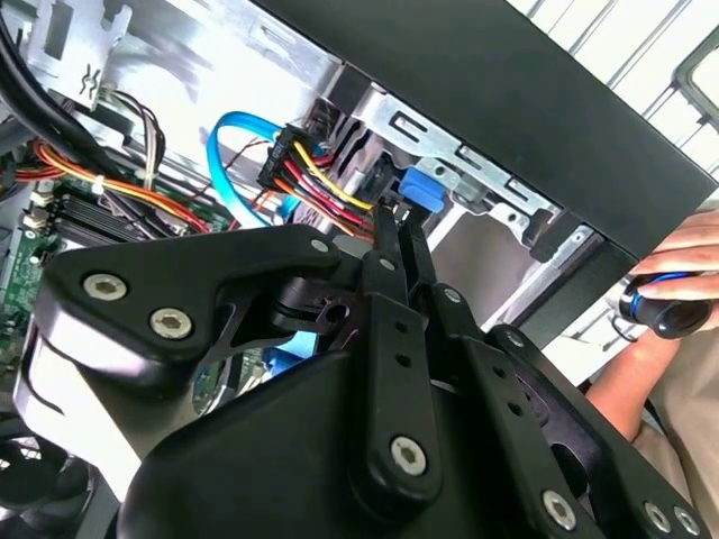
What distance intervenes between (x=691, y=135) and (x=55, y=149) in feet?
1.336

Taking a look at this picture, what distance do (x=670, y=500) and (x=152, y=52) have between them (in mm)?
317

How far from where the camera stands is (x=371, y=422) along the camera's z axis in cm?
6.7

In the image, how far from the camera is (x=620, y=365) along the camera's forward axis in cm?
54.7

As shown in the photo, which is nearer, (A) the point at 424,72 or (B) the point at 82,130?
(A) the point at 424,72

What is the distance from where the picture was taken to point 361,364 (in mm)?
83

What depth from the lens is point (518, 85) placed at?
129 mm

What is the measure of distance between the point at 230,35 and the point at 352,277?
0.074 m

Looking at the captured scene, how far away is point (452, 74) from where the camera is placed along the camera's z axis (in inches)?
4.99

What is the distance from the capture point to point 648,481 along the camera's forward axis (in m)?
0.085

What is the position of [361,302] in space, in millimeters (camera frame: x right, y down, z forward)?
(1, 8, 105)

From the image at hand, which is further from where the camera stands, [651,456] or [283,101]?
[651,456]

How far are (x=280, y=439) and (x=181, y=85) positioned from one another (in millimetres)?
278

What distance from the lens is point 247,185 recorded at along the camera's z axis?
32.3 centimetres

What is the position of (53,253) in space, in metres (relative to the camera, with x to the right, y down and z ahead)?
(-0.223, -0.010, 0.322)

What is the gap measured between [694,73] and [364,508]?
360mm

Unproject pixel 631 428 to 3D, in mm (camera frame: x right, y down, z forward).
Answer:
(360, 213, 580)

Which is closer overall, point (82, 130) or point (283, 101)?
point (82, 130)

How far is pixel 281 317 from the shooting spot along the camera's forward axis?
0.373ft

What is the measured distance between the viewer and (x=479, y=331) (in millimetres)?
118

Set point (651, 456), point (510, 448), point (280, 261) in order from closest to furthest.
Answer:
point (510, 448)
point (280, 261)
point (651, 456)

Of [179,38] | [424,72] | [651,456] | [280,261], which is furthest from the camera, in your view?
[651,456]

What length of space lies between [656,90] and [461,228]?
175 millimetres
